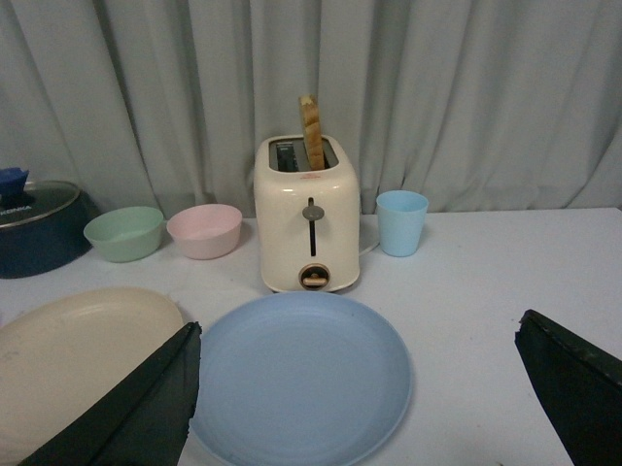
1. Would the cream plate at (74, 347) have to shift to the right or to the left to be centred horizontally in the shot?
right
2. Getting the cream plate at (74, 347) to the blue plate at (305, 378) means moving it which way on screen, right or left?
right
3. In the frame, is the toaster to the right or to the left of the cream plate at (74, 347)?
right
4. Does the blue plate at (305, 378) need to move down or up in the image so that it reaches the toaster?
up
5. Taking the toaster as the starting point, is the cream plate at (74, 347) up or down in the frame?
down
